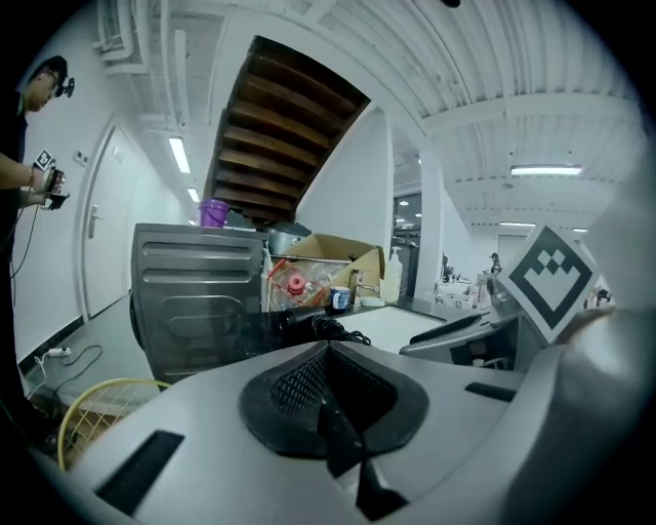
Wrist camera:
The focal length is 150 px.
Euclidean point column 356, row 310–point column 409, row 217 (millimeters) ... 4769
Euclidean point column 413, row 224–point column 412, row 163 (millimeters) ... 1813
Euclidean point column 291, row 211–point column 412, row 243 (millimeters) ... 1846
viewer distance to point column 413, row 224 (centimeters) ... 432
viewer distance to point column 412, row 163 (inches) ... 123
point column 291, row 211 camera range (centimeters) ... 241
